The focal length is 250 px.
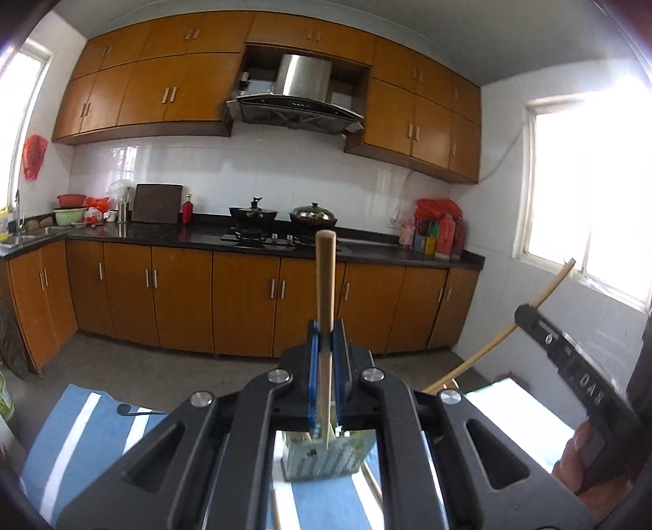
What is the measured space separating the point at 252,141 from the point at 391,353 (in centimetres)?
193.7

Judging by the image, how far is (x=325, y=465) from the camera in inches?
11.19

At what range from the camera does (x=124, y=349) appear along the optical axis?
121.5cm

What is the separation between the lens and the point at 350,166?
6.146ft

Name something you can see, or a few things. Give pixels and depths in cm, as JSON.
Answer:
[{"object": "wooden chopstick", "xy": [325, 285], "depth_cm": 9.6}, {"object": "dark counter", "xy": [204, 237], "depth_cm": 135.5}, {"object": "green perforated utensil basket", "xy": [326, 459], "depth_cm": 27.6}]

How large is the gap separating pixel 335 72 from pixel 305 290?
64.35 inches

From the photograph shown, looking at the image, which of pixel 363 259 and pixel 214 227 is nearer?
pixel 363 259

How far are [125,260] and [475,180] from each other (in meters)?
2.625

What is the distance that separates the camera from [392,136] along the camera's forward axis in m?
1.517

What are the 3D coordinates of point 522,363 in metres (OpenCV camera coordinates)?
(1.381, 0.685, 1.249)

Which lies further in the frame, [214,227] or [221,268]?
[214,227]

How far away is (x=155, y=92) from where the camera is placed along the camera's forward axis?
1.047 meters

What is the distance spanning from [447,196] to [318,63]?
5.422 feet

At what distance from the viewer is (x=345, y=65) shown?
137.2 centimetres

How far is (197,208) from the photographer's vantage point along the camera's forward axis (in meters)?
1.676

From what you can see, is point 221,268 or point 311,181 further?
point 311,181

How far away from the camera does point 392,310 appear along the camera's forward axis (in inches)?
63.94

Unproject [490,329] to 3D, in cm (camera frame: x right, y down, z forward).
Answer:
(127.3, 48.6, 158.2)
